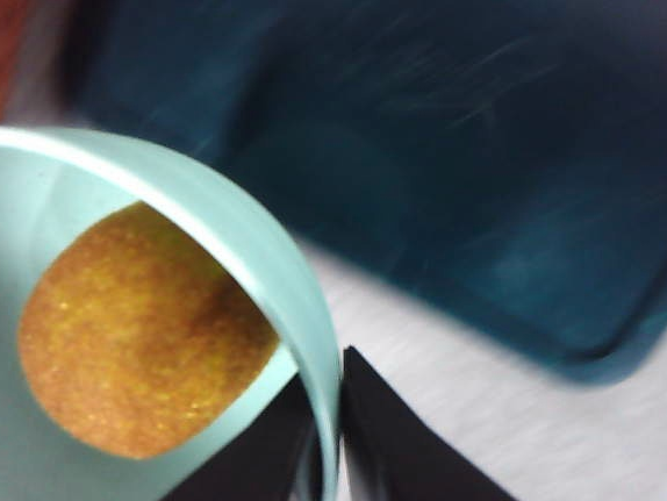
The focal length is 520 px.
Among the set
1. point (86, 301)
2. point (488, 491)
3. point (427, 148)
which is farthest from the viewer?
point (427, 148)

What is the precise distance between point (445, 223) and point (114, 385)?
13.8 cm

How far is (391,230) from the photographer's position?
21.3cm

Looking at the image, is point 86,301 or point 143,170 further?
point 86,301

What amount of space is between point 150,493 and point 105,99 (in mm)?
159

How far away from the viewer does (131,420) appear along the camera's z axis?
115 millimetres

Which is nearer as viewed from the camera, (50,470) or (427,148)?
(50,470)

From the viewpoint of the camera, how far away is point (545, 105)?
0.628 feet

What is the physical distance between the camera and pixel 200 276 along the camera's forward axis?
11.2 centimetres

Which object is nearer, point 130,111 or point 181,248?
point 181,248

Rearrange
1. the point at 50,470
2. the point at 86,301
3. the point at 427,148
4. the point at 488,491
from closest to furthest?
the point at 488,491
the point at 86,301
the point at 50,470
the point at 427,148

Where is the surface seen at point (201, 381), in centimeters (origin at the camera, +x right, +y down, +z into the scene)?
(-2.8, 2.8, 11.4)

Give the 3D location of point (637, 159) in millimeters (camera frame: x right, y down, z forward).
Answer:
(110, -33, 190)

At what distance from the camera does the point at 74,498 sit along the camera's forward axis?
14.6cm

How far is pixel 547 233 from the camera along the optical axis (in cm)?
20.2

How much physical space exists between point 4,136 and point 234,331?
57mm

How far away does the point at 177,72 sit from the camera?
8.42 inches

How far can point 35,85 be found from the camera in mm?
230

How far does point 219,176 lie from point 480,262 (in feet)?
0.415

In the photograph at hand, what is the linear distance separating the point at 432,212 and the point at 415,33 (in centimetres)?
6.8

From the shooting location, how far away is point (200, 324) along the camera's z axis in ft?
0.364

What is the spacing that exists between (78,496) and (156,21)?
0.173 meters

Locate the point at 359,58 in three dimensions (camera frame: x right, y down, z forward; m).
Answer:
(0.010, -0.073, 0.199)
